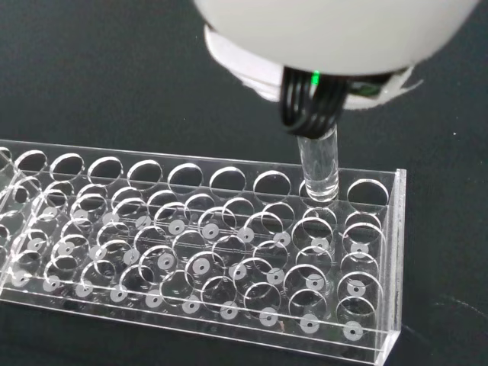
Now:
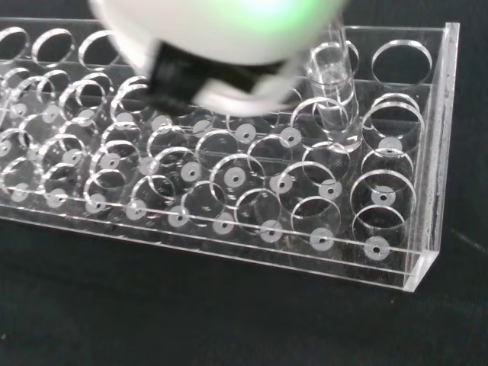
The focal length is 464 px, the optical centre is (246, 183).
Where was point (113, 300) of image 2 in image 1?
out of view
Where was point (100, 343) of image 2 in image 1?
out of view
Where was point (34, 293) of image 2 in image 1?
out of view
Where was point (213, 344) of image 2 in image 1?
out of view
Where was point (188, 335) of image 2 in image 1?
out of view
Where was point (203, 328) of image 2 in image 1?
out of view
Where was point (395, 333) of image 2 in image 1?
out of view
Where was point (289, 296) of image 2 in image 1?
out of view
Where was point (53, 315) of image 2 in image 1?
out of view
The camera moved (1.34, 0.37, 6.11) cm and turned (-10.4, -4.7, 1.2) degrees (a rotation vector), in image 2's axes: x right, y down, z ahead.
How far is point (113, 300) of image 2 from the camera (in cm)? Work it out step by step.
In image 1: out of view, so can't triangulate
Depth: about 22.8 cm
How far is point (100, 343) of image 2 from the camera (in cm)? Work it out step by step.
In image 1: out of view, so can't triangulate
Depth: about 22.2 cm
